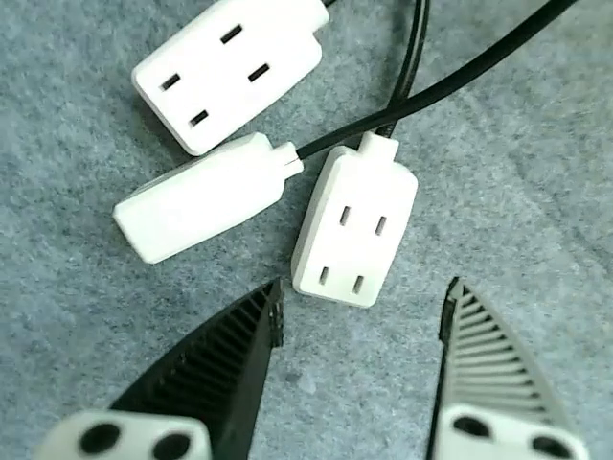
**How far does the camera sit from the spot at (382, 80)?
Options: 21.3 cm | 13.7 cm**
13.7 cm

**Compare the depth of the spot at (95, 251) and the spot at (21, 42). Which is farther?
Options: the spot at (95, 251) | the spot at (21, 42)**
the spot at (95, 251)

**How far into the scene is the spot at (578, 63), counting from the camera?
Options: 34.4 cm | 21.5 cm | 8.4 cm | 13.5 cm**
13.5 cm

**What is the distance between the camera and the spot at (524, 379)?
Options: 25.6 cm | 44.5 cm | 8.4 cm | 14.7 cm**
8.4 cm

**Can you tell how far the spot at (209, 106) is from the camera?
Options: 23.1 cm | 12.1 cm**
12.1 cm

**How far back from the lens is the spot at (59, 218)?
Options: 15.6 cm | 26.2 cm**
15.6 cm

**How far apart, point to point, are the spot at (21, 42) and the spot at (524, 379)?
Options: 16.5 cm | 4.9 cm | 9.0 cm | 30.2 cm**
16.5 cm

